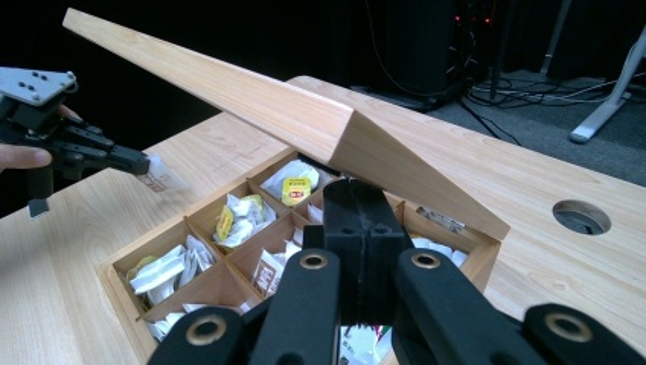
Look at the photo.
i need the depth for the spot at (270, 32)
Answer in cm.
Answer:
131.6 cm.
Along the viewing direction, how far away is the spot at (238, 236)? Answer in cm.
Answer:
29.6 cm.
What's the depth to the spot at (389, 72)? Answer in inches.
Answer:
71.9 in.
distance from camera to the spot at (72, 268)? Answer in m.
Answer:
0.372 m.
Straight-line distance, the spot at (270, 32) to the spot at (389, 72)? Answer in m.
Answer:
0.770 m.
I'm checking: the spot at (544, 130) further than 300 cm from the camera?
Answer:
No.
